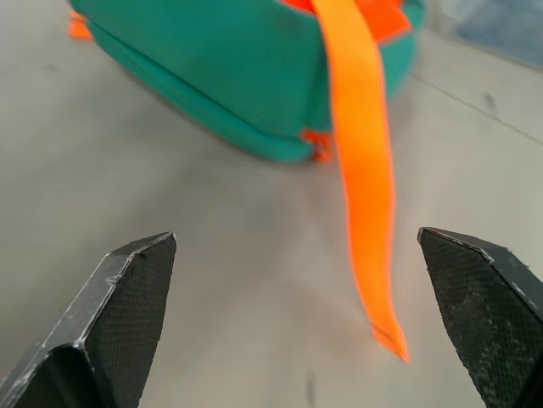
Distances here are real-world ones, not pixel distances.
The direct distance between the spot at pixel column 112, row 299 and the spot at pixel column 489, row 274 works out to 8 centimeters.
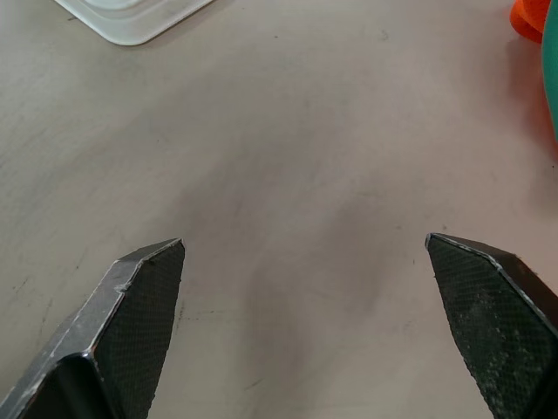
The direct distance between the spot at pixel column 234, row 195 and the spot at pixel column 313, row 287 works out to 5 centimeters.
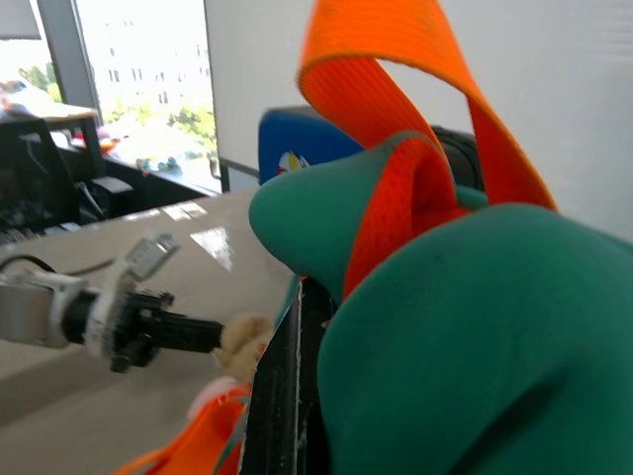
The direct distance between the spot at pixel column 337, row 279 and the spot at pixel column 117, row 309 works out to 32 centimeters.
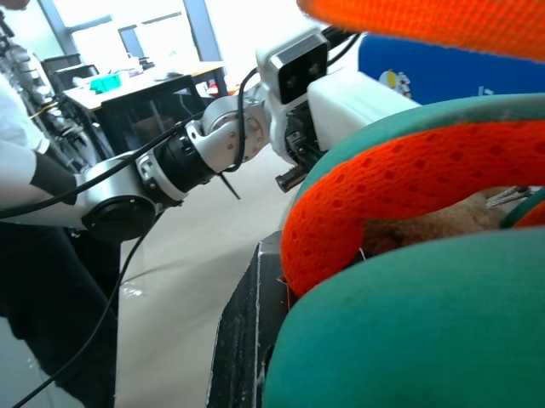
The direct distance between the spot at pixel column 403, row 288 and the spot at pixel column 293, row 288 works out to 2 centimeters.
